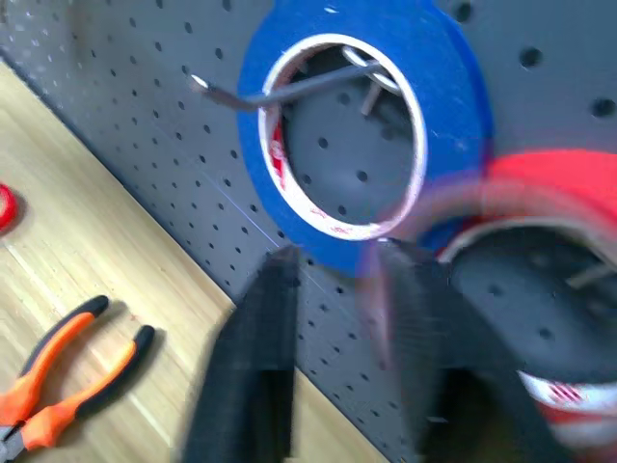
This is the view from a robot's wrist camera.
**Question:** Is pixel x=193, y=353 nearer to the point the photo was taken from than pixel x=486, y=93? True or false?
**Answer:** False

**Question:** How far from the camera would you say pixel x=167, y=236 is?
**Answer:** ~32.9 cm

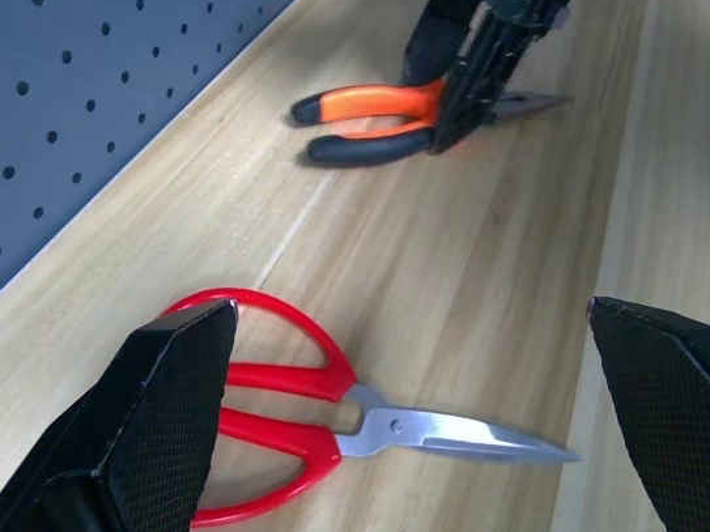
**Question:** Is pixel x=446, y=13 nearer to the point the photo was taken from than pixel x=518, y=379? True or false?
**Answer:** False

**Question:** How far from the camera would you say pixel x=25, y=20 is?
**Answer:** ~19.6 cm

